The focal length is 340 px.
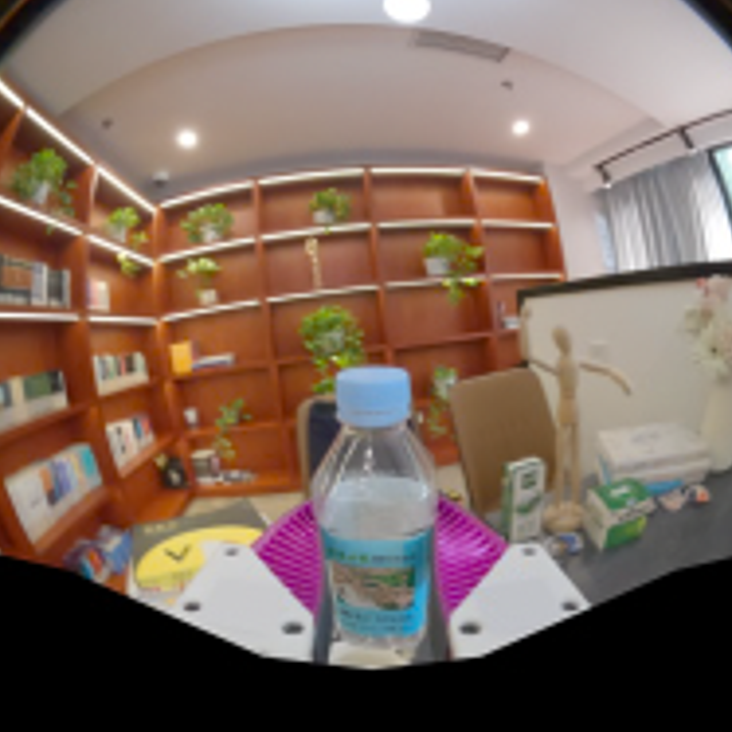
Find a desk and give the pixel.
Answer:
(698, 510)

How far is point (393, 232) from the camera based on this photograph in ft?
7.825

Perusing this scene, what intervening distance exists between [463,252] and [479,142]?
3.083 feet

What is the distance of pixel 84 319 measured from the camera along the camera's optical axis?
1.223m

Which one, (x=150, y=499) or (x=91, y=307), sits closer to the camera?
(x=91, y=307)

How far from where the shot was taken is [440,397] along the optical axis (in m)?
2.375

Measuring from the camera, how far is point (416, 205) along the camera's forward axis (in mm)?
2395

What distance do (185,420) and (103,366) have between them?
0.916 metres

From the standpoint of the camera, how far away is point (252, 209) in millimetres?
2237

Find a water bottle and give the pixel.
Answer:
(377, 518)

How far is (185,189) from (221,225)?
509 mm

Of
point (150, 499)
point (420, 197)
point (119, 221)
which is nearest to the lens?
point (119, 221)

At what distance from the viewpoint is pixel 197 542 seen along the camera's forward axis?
35.5 cm

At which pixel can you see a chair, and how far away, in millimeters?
[506,424], 1060 millimeters

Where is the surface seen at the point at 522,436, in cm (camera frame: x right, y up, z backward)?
(53.2, -24.3, -106.5)

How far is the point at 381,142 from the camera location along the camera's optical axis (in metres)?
2.099

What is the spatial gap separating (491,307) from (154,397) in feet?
8.571

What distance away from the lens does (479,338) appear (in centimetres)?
254.4

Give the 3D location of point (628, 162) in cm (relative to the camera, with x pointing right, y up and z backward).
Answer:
(217.4, 168.3, -176.2)

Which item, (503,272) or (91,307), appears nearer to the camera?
(91,307)
